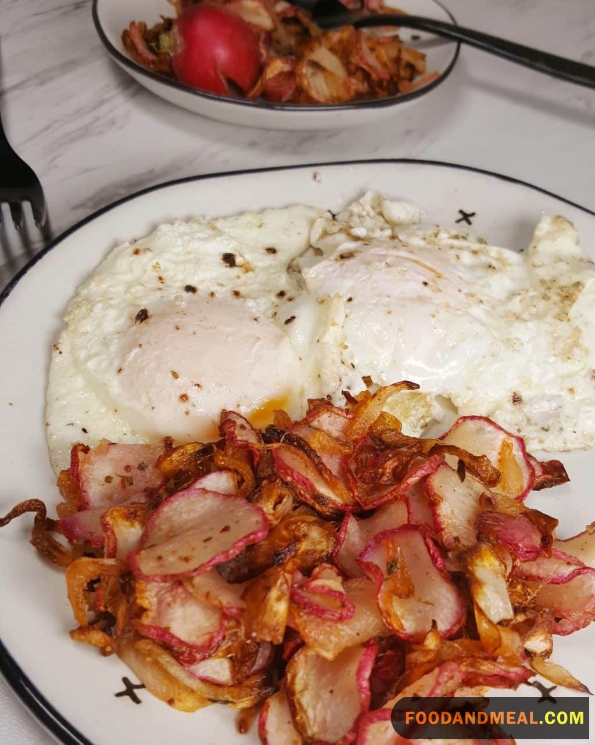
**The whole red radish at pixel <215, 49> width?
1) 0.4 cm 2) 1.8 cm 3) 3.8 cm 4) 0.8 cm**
3

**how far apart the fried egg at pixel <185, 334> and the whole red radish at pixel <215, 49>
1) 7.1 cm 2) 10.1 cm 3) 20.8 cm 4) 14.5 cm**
4

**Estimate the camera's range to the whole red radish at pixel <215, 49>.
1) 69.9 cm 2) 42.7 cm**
2

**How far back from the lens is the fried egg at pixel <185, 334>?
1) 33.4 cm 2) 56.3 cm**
1

